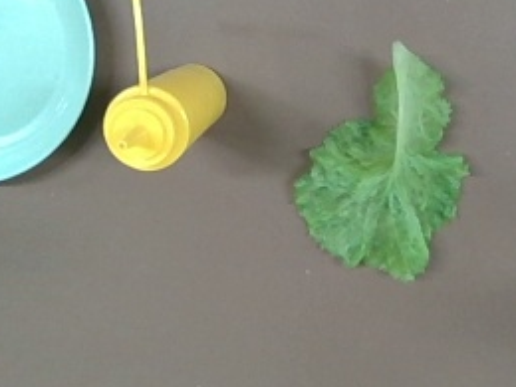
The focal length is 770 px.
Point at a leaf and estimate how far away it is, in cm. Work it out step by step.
Location: (376, 191)
Endpoints: (334, 253), (449, 105)
Apparent size = √((449 − 334)² + (253 − 105)²) = 187 px
Actual size ≈ 14.0 cm
Distance from the camera = focal length × actual size ÷ apparent size = 770 × 14.0 ÷ 187 = 57.6 cm
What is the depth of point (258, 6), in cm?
54.7
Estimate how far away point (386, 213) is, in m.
0.555
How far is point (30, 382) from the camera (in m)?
0.608
